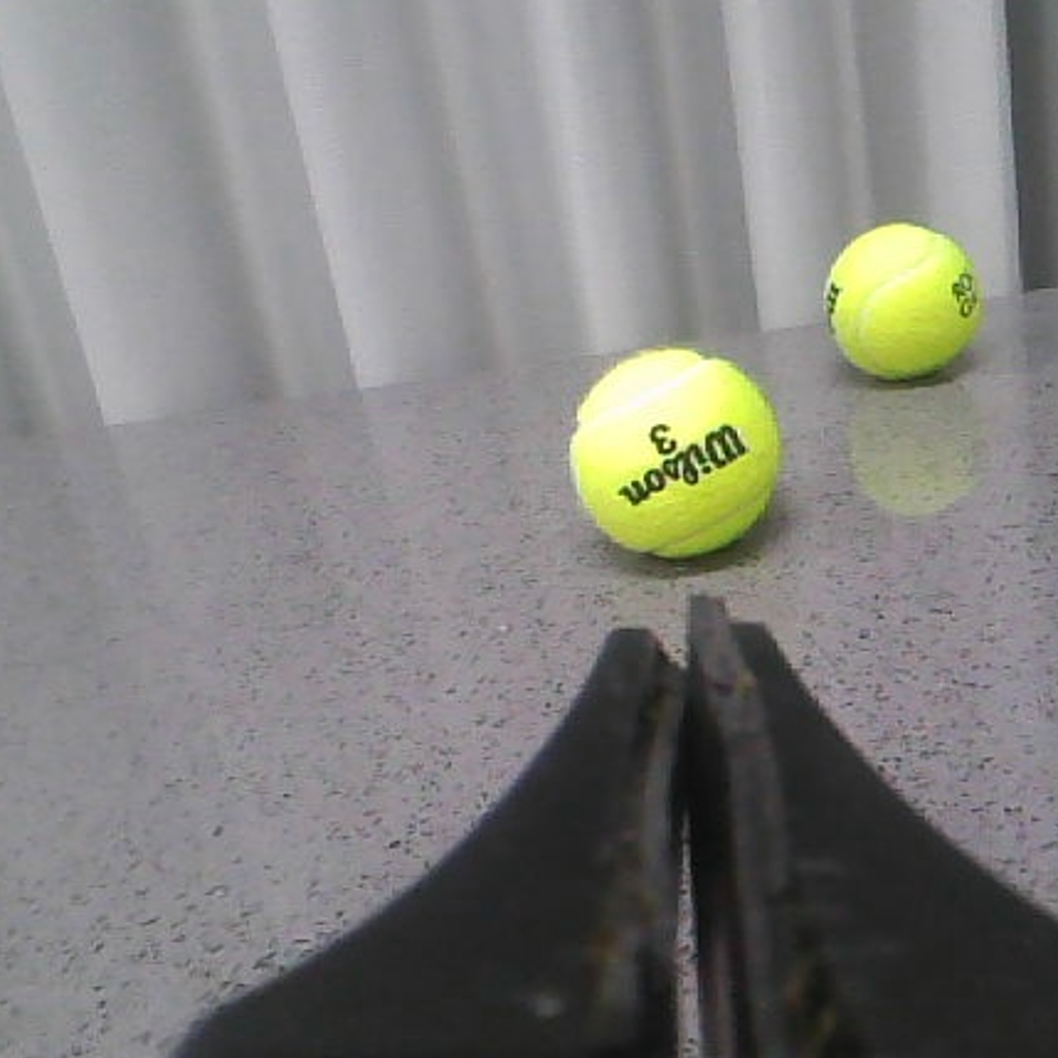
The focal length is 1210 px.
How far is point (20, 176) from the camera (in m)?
0.638
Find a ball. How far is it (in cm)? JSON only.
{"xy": [674, 450], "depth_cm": 36.6}
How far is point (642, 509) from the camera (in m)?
0.370
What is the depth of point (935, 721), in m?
0.289
